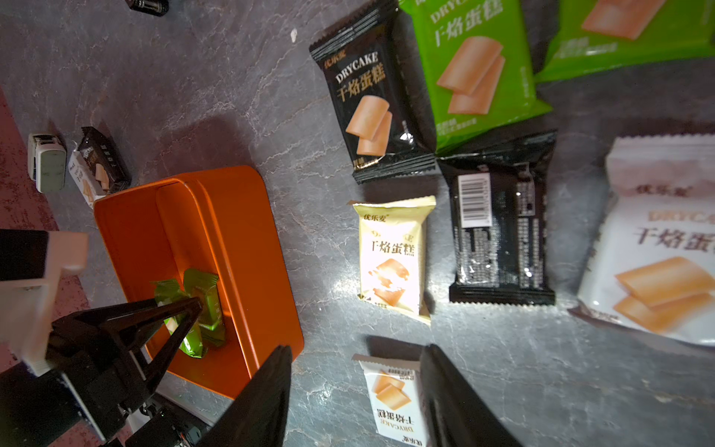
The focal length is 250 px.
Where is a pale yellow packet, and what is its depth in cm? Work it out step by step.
Position in the image: (393, 222)
Edge pixels: (393, 201), (402, 313)
Apparent span = sqrt((402 - 393)^2 + (313 - 201)^2) = 112 px
Actual span: about 7.2 cm
Depth = focal length * actual span / apparent span = 250 * 7.2 / 112 = 16.1 cm
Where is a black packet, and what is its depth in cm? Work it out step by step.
Position in the image: (495, 177)
Edge pixels: (495, 303), (497, 144)
Apparent span = sqrt((497 - 495)^2 + (303 - 144)^2) = 159 px
Actual span: about 8.3 cm
Depth = focal length * actual span / apparent span = 250 * 8.3 / 159 = 13.1 cm
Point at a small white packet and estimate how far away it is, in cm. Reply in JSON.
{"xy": [393, 380], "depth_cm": 19.2}
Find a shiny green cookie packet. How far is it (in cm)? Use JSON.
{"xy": [612, 33], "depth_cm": 9.5}
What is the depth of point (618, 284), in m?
0.114
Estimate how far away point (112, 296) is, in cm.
47.0
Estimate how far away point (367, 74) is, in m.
0.140
